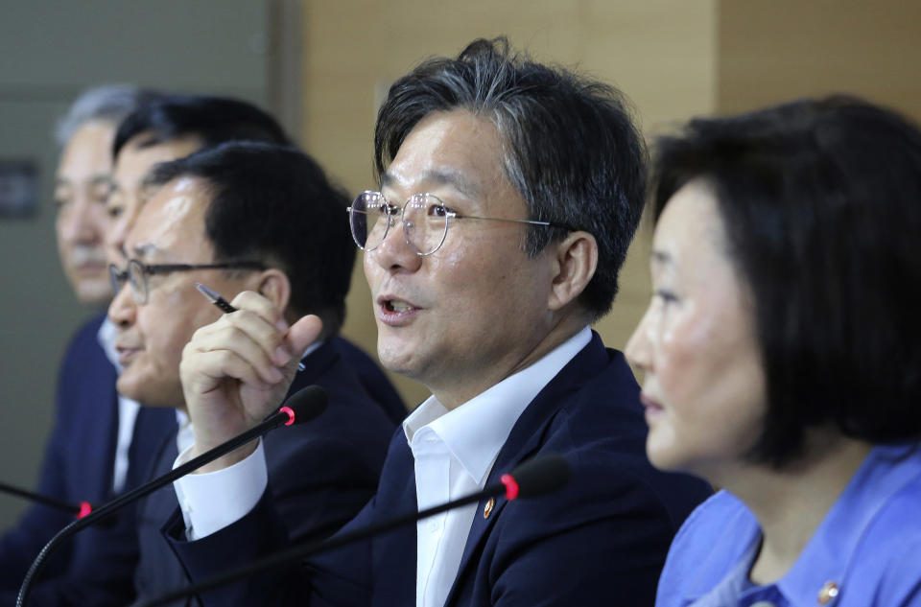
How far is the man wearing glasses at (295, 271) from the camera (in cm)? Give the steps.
Opposite edges: (249, 141), (290, 537)
True size ~ 32.9 cm
Size in the image = sqrt((290 - 249)**2 + (537 - 141)**2) = 398 px
Focal length ~ 4670 px
Depth = focal length * true size / size in the image = 4670 * 32.9 / 398 = 386.0 cm
